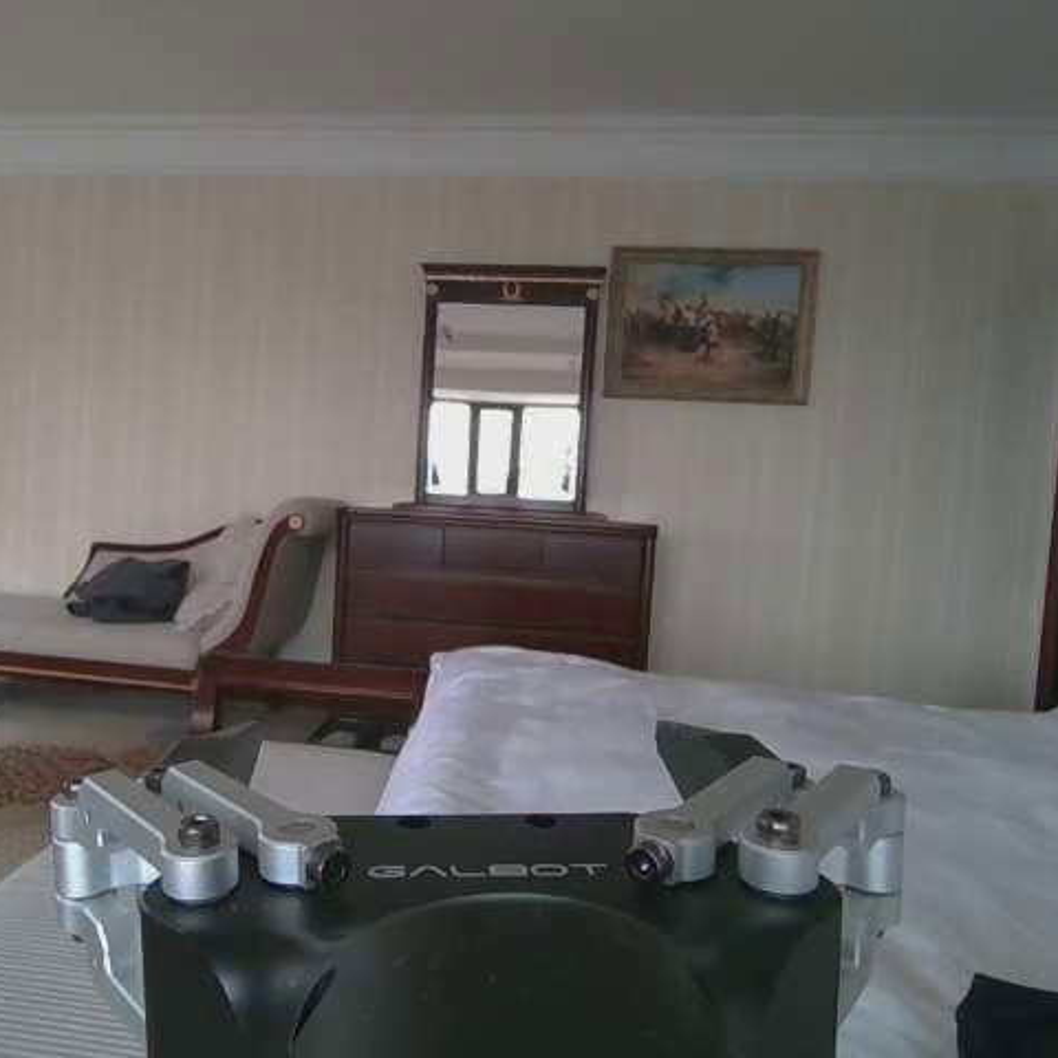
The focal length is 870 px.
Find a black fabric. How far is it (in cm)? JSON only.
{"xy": [137, 589], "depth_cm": 328.6}
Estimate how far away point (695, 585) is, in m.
3.576
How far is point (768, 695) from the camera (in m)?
1.464
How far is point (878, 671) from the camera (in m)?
3.495
